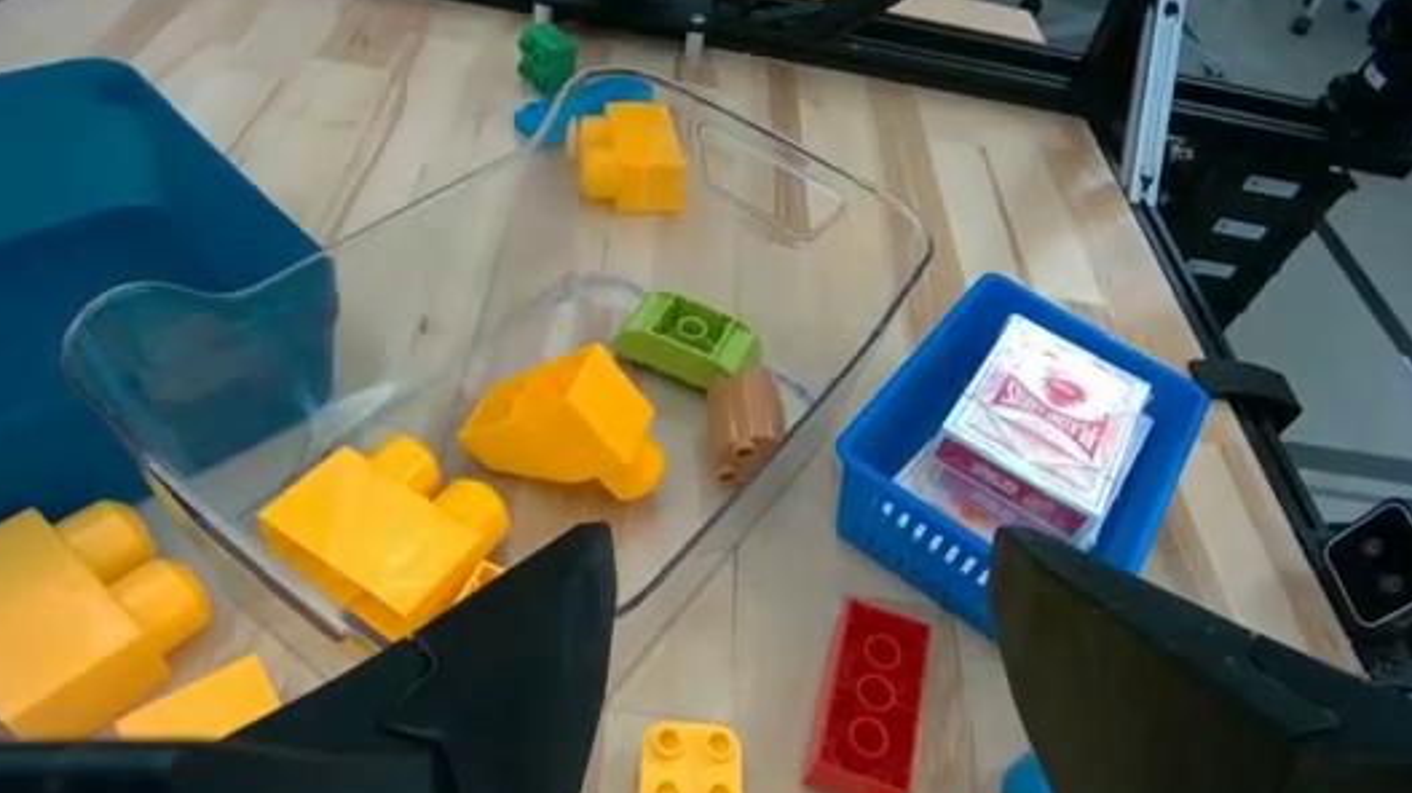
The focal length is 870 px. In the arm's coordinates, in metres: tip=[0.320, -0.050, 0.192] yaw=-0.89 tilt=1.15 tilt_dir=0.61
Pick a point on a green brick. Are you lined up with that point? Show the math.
Green brick: at (689, 341)
Where the gripper would land if lowered straight down: below the image
Offset right in the image ≈ -0.004 m
Offset up in the image ≈ 0.238 m
Image right, in the arm's axes = (cos(yaw), sin(yaw)) = (cos(-0.89), sin(-0.89)) = (0.629, -0.777)
Image up, in the arm's axes = (-sin(yaw), cos(yaw)) = (0.777, 0.629)
Move = offset right × image right + offset up × image up = -0.004 × (0.629, -0.777) + 0.238 × (0.777, 0.629) = (0.182, 0.153) m
Target = tip + move = (0.320, -0.050) + (0.182, 0.153) = (0.502, 0.103) m
Distance to move = √(0.182² + 0.153²) = 0.238 m
Lined up (within 0.02 m)? 0.238 ≥ 0.02, so no
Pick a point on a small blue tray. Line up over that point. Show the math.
Small blue tray: at (893, 526)
Where the gripper would land if lowered straight down: below the image
Offset right in the image ≈ 0.079 m
Offset up in the image ≈ 0.146 m
Image right, in the arm's axes = (cos(yaw), sin(yaw)) = (cos(-0.89), sin(-0.89)) = (0.629, -0.777)
Image up, in the arm's axes = (-sin(yaw), cos(yaw)) = (0.777, 0.629)
Move = offset right × image right + offset up × image up = 0.079 × (0.629, -0.777) + 0.146 × (0.777, 0.629) = (0.163, 0.030) m
Target = tip + move = (0.320, -0.050) + (0.163, 0.030) = (0.483, -0.020) m
Distance to move = √(0.163² + 0.030²) = 0.166 m
Lined up before the move (within 0.02 m)? 0.166 ≥ 0.02, so no
